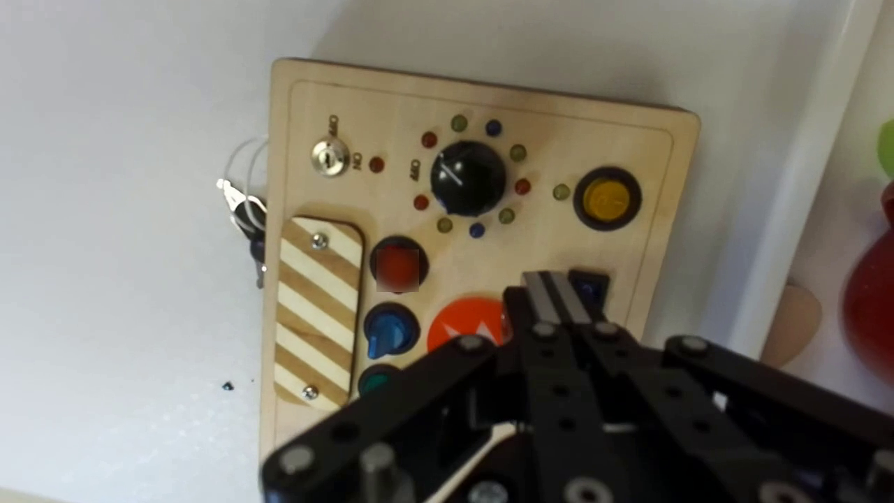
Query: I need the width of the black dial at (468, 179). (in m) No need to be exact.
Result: 0.03 meters
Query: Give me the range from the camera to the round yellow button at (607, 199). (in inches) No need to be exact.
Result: 7 inches
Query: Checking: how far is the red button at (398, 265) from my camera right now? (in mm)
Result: 194 millimeters
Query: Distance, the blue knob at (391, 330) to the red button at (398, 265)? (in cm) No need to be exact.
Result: 3 centimeters
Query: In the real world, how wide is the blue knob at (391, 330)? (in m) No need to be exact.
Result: 0.02 meters
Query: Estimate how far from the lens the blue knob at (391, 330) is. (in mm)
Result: 200 millimeters
